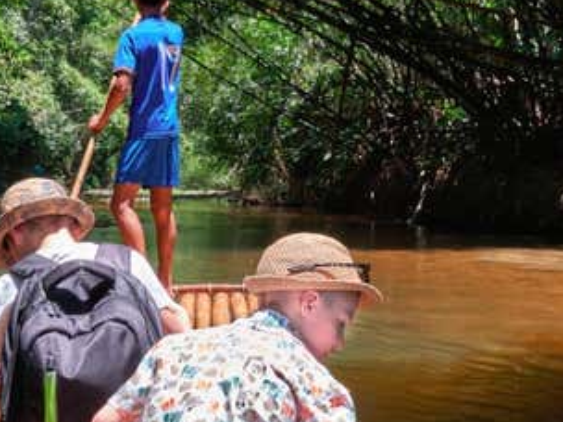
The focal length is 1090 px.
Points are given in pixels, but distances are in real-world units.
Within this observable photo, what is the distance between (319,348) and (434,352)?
335 centimetres

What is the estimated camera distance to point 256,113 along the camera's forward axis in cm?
2270

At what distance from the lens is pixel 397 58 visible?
12.8 meters

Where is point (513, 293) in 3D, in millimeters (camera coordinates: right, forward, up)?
(1592, 7323, -565)

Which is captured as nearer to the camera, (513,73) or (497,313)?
(497,313)

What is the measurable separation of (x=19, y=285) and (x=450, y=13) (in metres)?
12.1

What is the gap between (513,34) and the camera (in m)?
12.8

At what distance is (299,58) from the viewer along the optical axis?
1978cm

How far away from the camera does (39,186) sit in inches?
111

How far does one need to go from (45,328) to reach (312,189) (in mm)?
18849

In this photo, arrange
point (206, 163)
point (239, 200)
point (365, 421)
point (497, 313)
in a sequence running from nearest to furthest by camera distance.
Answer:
point (365, 421)
point (497, 313)
point (239, 200)
point (206, 163)

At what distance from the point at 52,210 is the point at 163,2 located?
2.33m

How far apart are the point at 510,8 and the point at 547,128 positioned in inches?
76.7

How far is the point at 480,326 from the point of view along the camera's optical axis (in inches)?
235

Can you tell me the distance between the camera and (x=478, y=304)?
22.3 ft

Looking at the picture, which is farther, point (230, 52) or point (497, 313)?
point (230, 52)

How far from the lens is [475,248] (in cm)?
1115

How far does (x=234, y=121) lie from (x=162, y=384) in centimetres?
2311

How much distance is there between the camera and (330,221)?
16.9 m

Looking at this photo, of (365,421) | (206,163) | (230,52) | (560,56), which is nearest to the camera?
(365,421)

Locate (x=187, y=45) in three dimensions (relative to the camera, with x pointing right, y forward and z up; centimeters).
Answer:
(-159, 1903, 286)

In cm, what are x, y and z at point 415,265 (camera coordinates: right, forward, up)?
(118, 943, -48)

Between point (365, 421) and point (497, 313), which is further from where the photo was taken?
point (497, 313)
